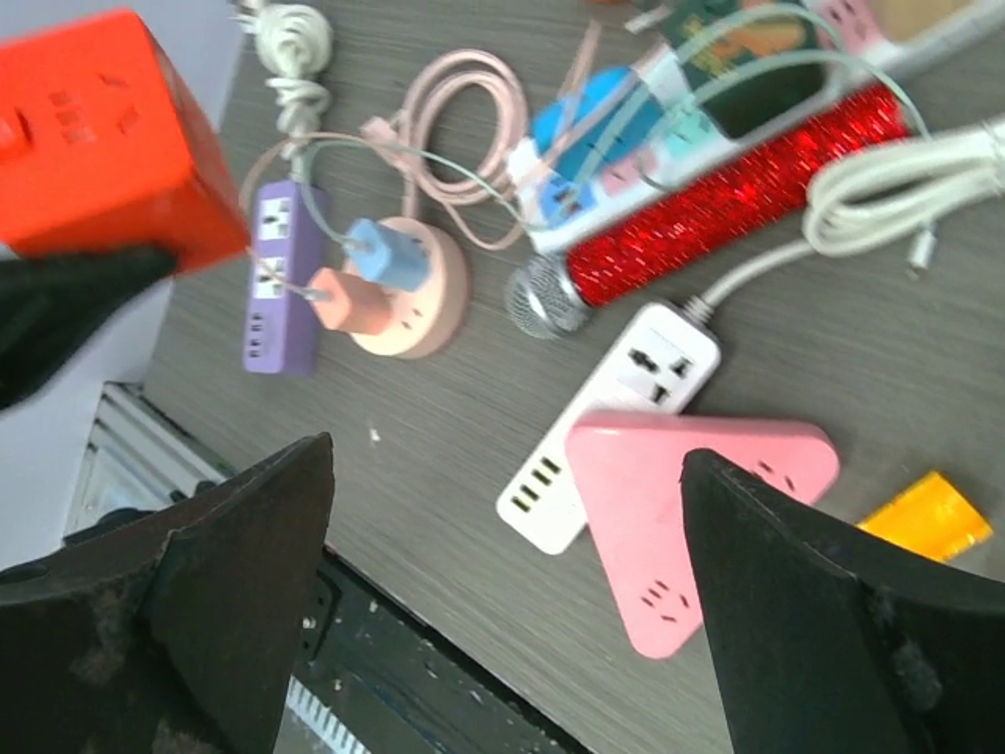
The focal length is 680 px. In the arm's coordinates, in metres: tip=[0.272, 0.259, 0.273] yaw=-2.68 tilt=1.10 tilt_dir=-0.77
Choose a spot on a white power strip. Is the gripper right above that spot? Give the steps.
White power strip: pixel (655, 368)
Spot straight below the gripper: (775, 457)
Offset right in the image ≈ -0.054 m
Offset up in the image ≈ 0.048 m
Image right, in the arm's axes = (cos(yaw), sin(yaw)) = (cos(-2.68), sin(-2.68)) = (-0.895, -0.445)
Image up, in the arm's axes = (-sin(yaw), cos(yaw)) = (0.445, -0.895)
Move = offset right × image right + offset up × image up = -0.054 × (-0.895, -0.445) + 0.048 × (0.445, -0.895) = (0.070, -0.019) m
Target = tip + move = (0.272, 0.259) + (0.070, -0.019) = (0.342, 0.240) m
Length of the move = √(0.070² + (-0.019)²) = 0.073 m
Lined up (within 0.02 m)? 0.073 ≥ 0.02, so no
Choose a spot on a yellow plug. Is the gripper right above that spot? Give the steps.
Yellow plug: pixel (928, 522)
Spot straight below the gripper: (775, 457)
Offset right in the image ≈ 0.072 m
Offset up in the image ≈ -0.029 m
Image right, in the arm's axes = (cos(yaw), sin(yaw)) = (cos(-2.68), sin(-2.68)) = (-0.895, -0.445)
Image up, in the arm's axes = (-sin(yaw), cos(yaw)) = (0.445, -0.895)
Move = offset right × image right + offset up × image up = 0.072 × (-0.895, -0.445) + (-0.029) × (0.445, -0.895) = (-0.077, -0.006) m
Target = tip + move = (0.272, 0.259) + (-0.077, -0.006) = (0.195, 0.253) m
Length of the move = √((-0.077)² + (-0.006)²) = 0.077 m
Lined up (within 0.02 m)? 0.077 ≥ 0.02, so no
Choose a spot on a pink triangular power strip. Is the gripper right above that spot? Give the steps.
Pink triangular power strip: pixel (628, 448)
Spot straight below the gripper: (775, 457)
Offset right in the image ≈ -0.058 m
Offset up in the image ≈ 0.004 m
Image right, in the arm's axes = (cos(yaw), sin(yaw)) = (cos(-2.68), sin(-2.68)) = (-0.895, -0.445)
Image up, in the arm's axes = (-sin(yaw), cos(yaw)) = (0.445, -0.895)
Move = offset right × image right + offset up × image up = -0.058 × (-0.895, -0.445) + 0.004 × (0.445, -0.895) = (0.054, 0.022) m
Target = tip + move = (0.272, 0.259) + (0.054, 0.022) = (0.326, 0.281) m
Length of the move = √(0.054² + 0.022²) = 0.058 m
Lined up (within 0.02 m)? 0.058 ≥ 0.02, so no
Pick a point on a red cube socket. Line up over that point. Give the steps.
Red cube socket: pixel (87, 142)
Spot straight below the gripper: (775, 457)
Offset right in the image ≈ -0.120 m
Offset up in the image ≈ 0.088 m
Image right, in the arm's axes = (cos(yaw), sin(yaw)) = (cos(-2.68), sin(-2.68)) = (-0.895, -0.445)
Image up, in the arm's axes = (-sin(yaw), cos(yaw)) = (0.445, -0.895)
Move = offset right × image right + offset up × image up = -0.120 × (-0.895, -0.445) + 0.088 × (0.445, -0.895) = (0.147, -0.025) m
Target = tip + move = (0.272, 0.259) + (0.147, -0.025) = (0.419, 0.234) m
Length of the move = √(0.147² + (-0.025)²) = 0.149 m
Lined up before moving (within 0.02 m)? 0.149 ≥ 0.02, so no
